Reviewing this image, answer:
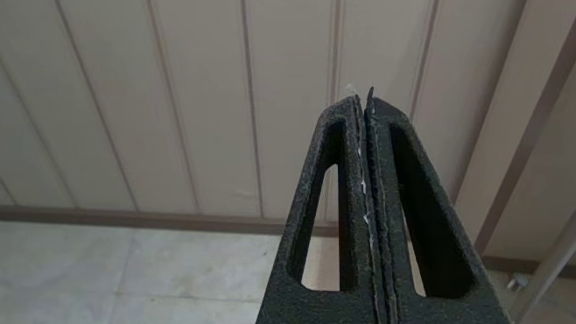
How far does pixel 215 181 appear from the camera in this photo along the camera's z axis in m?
1.012

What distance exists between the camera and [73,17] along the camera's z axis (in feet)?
2.444

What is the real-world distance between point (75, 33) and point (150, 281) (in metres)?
0.481

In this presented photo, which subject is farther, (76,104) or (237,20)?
(76,104)

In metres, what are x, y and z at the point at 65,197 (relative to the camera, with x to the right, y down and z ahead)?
(-0.410, 0.064, 1.074)

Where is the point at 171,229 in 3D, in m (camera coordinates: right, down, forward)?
(-0.224, 0.128, 1.115)

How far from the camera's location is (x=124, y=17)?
2.426 ft

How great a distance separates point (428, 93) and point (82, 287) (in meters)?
0.693

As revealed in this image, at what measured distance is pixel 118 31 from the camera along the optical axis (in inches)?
29.88

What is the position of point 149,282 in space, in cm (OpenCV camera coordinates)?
(-25.0, 21.4, 105.1)

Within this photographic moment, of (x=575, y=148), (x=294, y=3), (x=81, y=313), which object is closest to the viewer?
(x=294, y=3)

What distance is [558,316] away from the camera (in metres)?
1.029

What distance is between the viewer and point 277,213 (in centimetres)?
109.2

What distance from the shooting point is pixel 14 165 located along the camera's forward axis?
100.8 cm

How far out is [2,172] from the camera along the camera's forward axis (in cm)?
102.5

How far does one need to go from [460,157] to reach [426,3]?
0.314 meters

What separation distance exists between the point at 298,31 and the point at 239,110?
178mm

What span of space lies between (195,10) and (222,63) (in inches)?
3.64

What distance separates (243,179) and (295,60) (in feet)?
0.951

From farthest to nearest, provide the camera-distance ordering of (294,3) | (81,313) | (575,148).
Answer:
(81,313)
(575,148)
(294,3)

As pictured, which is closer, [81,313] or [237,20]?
[237,20]

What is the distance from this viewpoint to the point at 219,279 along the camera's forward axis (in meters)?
1.058

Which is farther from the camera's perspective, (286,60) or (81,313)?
(81,313)
